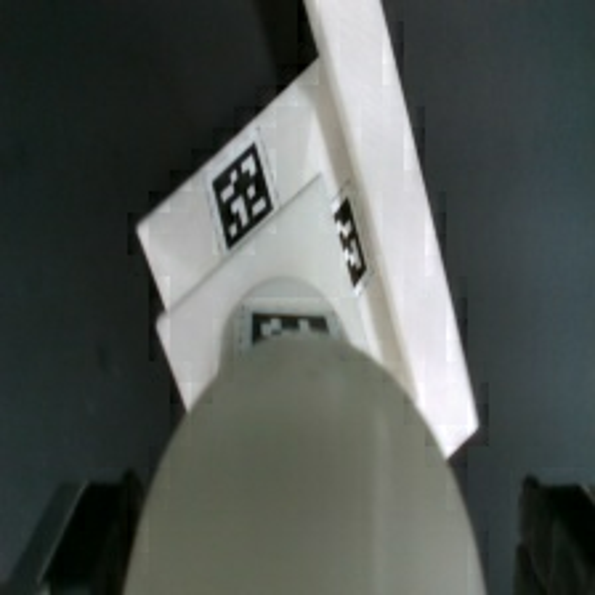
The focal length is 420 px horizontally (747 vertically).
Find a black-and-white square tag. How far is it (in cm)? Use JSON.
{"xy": [243, 197], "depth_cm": 16.8}
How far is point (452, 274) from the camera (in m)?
0.199
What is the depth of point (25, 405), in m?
0.192
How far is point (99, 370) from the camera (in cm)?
19.2
